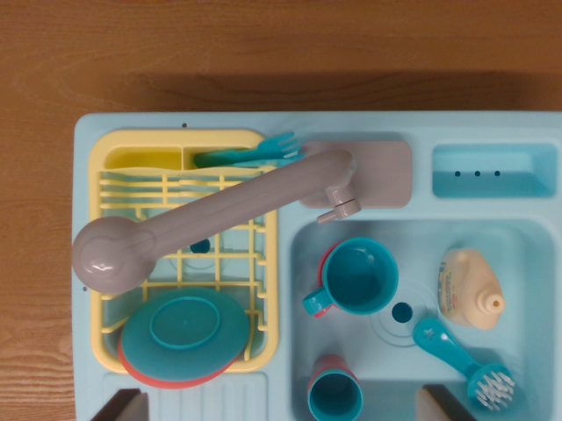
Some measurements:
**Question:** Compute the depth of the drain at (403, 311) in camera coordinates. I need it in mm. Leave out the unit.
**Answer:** 471

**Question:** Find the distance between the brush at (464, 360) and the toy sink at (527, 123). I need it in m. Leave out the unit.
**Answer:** 0.198

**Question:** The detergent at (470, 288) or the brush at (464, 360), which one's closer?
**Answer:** detergent

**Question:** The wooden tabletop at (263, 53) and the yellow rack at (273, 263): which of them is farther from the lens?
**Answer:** wooden tabletop

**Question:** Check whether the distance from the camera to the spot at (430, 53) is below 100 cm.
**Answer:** Yes.

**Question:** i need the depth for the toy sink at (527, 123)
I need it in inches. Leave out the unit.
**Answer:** 15.8

